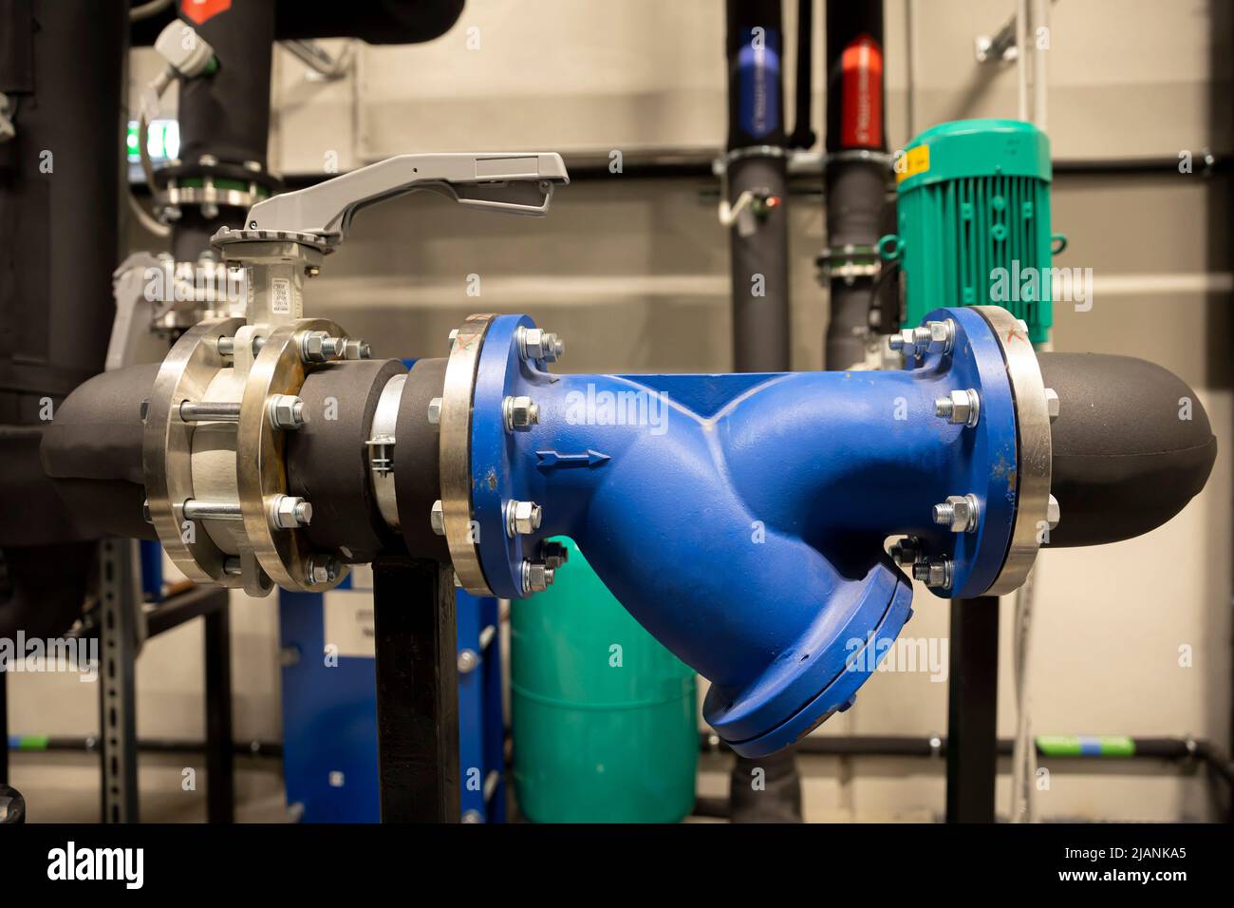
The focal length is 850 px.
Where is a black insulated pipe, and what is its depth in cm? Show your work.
Position in the image: (1123, 444)
Opposite edges: (1118, 356), (1128, 537)
Apparent size = √((1128 − 1118)² + (537 − 356)²) = 181 px
Physical size ≈ 12.2 cm
Depth = focal length × physical size / apparent size = 850 × 12.2 / 181 = 57.3 cm
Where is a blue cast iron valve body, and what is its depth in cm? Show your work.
Position in the image: (753, 505)
Opposite edges: (472, 496), (1035, 516)
Apparent size = √((1035 − 472)² + (516 − 496)²) = 563 px
Physical size ≈ 38.7 cm
Depth = focal length × physical size / apparent size = 850 × 38.7 / 563 = 58.4 cm
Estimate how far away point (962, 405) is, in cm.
55.1
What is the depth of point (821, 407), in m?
0.585
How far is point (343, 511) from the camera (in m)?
0.588
